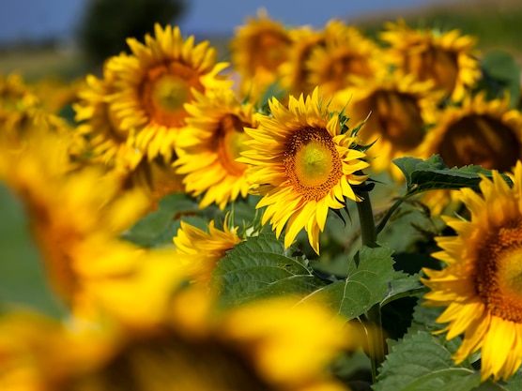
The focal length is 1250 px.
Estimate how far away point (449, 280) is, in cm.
127.6
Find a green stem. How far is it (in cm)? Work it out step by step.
Pixel: (376, 309)
Opposite edges: (364, 191), (374, 381)
Size in pixels = √((374 - 364)² + (381 - 191)²) = 190 px
Physical size ≈ 21.7 cm
Depth = focal length · physical size / size in pixels = 1250 · 21.7 / 190 = 142.8 cm
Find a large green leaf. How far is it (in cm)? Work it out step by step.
Pixel: (440, 174)
Opposite edges: (393, 162), (512, 182)
Size in pixels = √((512 - 393)² + (182 - 162)²) = 121 px
Physical size ≈ 13.4 cm
Depth = focal length · physical size / size in pixels = 1250 · 13.4 / 121 = 138.4 cm
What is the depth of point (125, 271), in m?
0.980
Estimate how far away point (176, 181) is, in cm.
193.1
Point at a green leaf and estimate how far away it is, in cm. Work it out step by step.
Pixel: (263, 272)
Opposite edges: (212, 273), (325, 281)
Size in pixels = √((325 - 212)² + (281 - 273)²) = 113 px
Physical size ≈ 12.9 cm
Depth = focal length · physical size / size in pixels = 1250 · 12.9 / 113 = 142.7 cm
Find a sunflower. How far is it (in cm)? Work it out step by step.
Pixel: (302, 165)
Opposite edges: (300, 96), (317, 251)
Size in pixels = √((317 - 300)² + (251 - 96)²) = 156 px
Physical size ≈ 18.6 cm
Depth = focal length · physical size / size in pixels = 1250 · 18.6 / 156 = 149.0 cm
